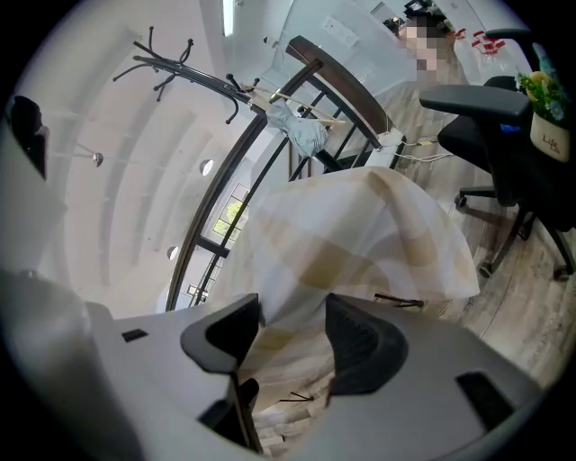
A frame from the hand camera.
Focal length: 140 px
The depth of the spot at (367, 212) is 8 cm.
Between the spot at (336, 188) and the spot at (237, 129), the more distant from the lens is the spot at (237, 129).
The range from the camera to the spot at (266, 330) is 8 cm.
